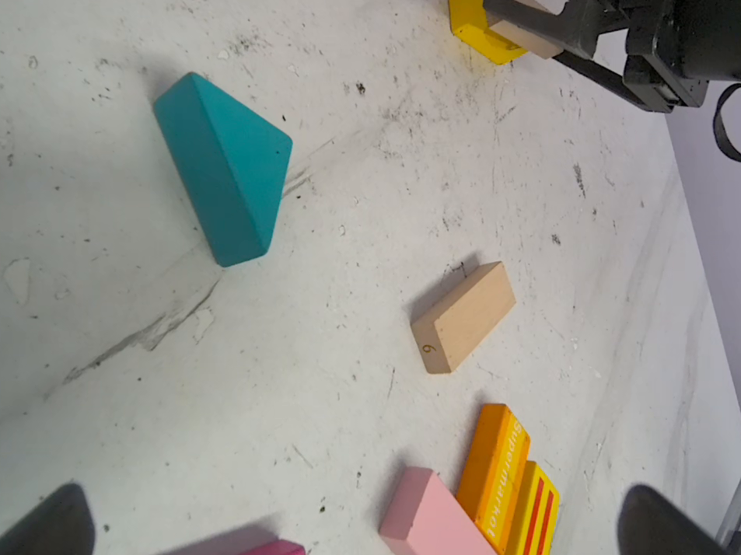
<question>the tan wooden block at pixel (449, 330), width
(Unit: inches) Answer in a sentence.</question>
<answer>To grasp the tan wooden block at pixel (449, 330), the gripper must open about 1.2in.</answer>
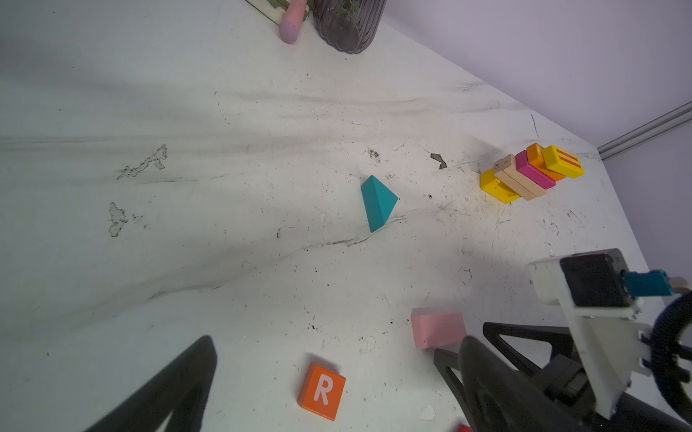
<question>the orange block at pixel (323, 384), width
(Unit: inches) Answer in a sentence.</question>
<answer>To grasp the orange block at pixel (323, 384), the gripper must open about 1.3in.</answer>
